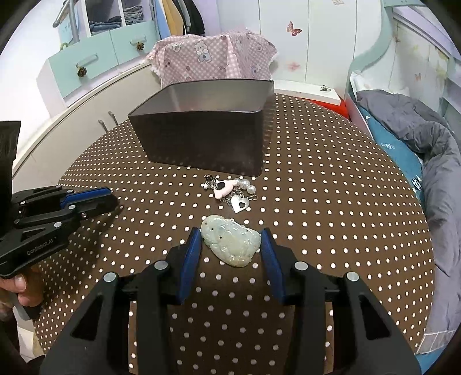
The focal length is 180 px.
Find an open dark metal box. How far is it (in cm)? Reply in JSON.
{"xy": [207, 138], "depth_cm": 15.2}
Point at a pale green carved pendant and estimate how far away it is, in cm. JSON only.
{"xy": [230, 242], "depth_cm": 11.5}
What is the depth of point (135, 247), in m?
0.133
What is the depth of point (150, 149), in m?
0.187
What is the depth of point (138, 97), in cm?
77.0
